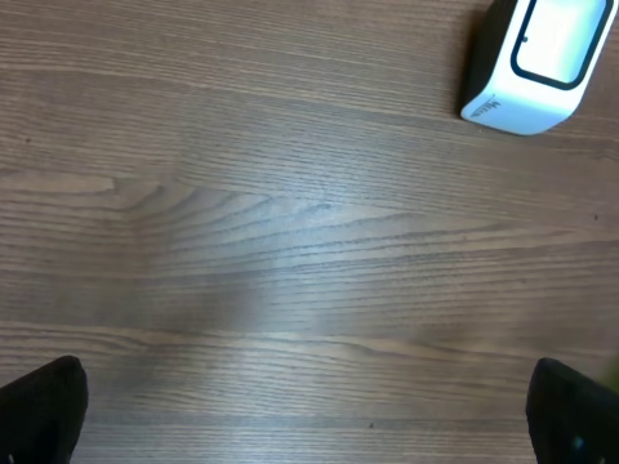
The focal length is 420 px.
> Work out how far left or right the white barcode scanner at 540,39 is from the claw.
Lining my fingers up with the white barcode scanner at 540,39 takes a sideways move of 7.8 inches right.
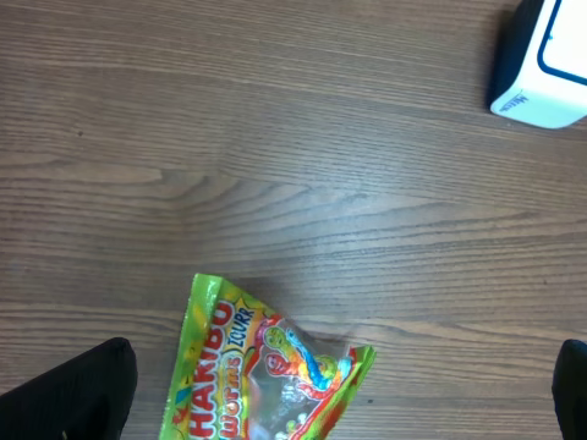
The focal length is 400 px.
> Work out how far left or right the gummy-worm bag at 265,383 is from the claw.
Lining my fingers up with the gummy-worm bag at 265,383 takes a sideways move of 2.3 inches left.
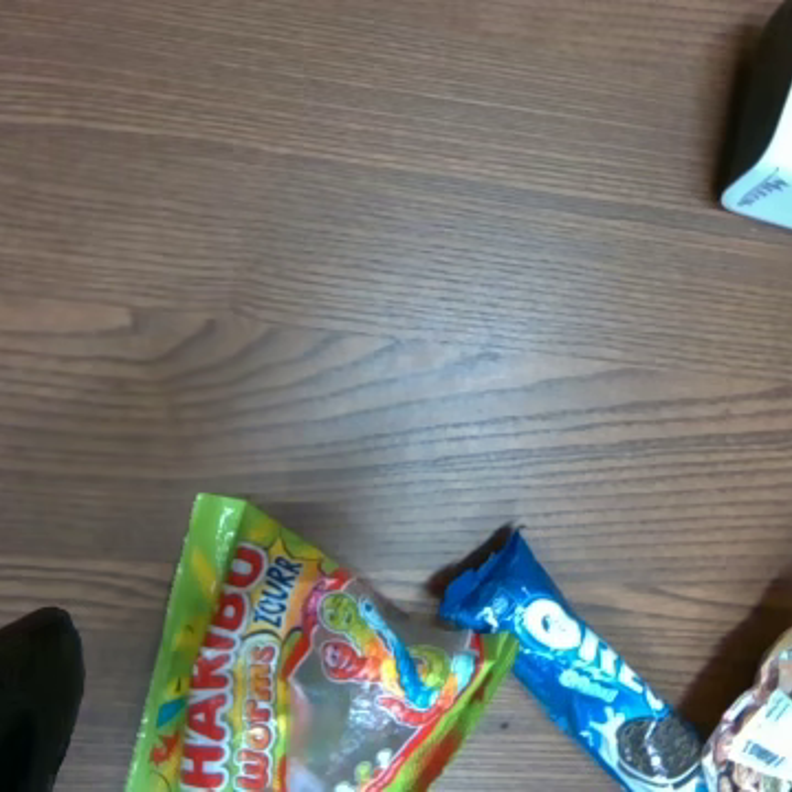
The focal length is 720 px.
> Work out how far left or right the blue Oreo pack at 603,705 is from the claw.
Lining my fingers up with the blue Oreo pack at 603,705 takes a sideways move of 3.0 inches right.
